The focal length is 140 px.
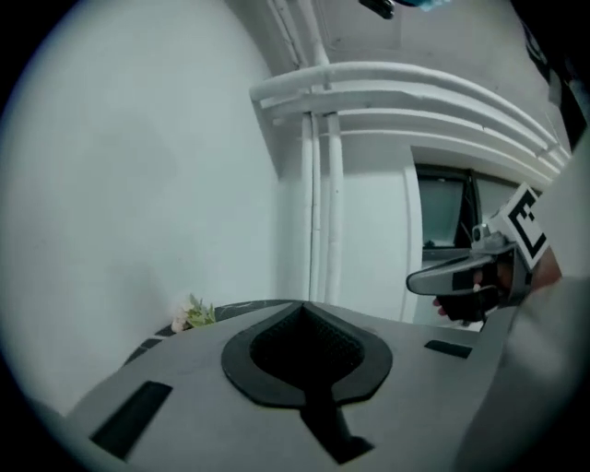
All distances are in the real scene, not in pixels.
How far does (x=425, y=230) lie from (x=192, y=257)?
5.609 ft

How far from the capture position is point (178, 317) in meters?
0.33

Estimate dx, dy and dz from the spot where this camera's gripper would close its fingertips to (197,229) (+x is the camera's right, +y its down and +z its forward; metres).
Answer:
(-0.395, -0.078, 0.363)

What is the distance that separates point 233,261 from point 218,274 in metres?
0.11

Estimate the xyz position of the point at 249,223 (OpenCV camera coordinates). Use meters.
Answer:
(-0.282, -0.070, 0.790)

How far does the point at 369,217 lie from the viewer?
36.39 inches

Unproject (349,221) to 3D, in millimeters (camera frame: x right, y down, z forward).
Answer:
(372, -98, 953)

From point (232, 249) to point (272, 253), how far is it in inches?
16.75

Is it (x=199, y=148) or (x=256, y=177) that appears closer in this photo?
(x=199, y=148)

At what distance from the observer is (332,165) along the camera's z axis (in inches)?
32.21

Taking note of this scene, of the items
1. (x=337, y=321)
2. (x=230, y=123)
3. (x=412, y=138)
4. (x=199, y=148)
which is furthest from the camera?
(x=412, y=138)

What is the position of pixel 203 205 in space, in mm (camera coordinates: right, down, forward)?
(-380, -123, 494)

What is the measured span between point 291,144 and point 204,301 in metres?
1.30

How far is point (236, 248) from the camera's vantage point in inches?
27.07

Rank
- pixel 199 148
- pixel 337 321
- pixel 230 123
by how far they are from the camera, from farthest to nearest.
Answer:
pixel 230 123, pixel 199 148, pixel 337 321

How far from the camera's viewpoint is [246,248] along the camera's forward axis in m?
0.77

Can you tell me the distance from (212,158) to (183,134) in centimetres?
16.1

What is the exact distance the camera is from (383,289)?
87.8 centimetres

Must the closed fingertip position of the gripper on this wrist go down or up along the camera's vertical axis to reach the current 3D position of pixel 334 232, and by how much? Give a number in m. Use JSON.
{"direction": "up", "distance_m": 0.069}

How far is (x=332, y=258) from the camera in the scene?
2.642 feet

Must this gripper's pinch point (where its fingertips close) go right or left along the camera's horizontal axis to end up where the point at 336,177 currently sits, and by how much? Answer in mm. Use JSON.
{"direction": "right", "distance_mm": 234}

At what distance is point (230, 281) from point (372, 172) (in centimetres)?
117.8

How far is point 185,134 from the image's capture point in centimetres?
36.5

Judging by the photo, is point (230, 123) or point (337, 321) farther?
point (230, 123)

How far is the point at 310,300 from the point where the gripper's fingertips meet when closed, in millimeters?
822

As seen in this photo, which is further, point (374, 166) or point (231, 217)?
point (374, 166)

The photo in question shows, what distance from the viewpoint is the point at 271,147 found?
99.5 cm
